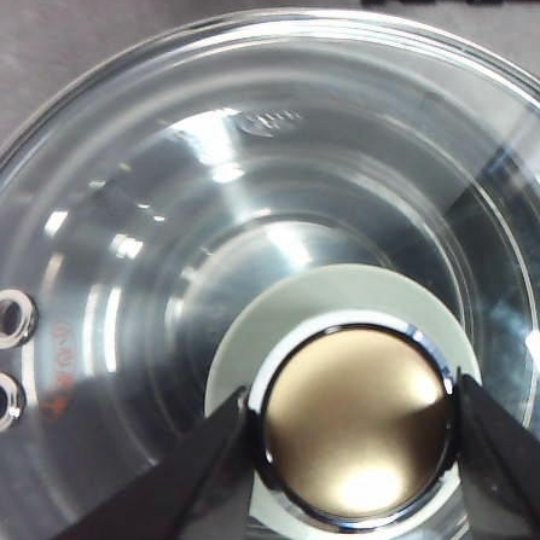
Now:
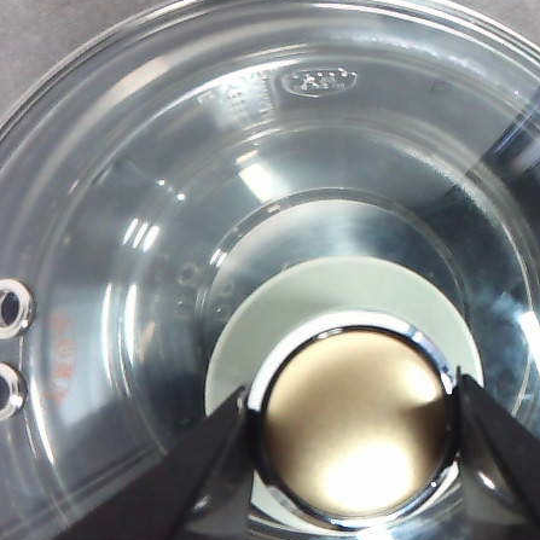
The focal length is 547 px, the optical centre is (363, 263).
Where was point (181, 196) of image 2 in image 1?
[160, 217]
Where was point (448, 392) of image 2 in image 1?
moved
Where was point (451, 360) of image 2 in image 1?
moved
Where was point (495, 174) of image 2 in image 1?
[419, 191]
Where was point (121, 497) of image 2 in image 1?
on the gripper
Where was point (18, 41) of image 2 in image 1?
[11, 95]
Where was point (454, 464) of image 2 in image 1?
moved
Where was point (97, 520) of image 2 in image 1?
on the gripper
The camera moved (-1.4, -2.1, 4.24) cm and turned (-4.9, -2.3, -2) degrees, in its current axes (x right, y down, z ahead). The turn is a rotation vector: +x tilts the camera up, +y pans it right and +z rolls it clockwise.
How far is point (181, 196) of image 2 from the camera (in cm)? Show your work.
In image 1: (160, 217)
Lens distortion: small
With the camera's turn undone = (160, 217) rotated by (4.9, 2.3, 2) degrees = (185, 164)
Parallax in y = 164 - 196 = -32 px
Pixels from centre = 164 - 263 = -99 px
Depth = (focal length * move down - pixels from centre * move ahead) / parallax = (547 * (-2.1) - (-99) * 4.24) / (-32) = (-1148.7 - (-419.76)) / (-32) = -728.94 / (-32) = 22.8 cm
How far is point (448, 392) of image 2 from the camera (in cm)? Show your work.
In image 1: it moved, so can't triangulate
Depth by eye: about 11.5 cm
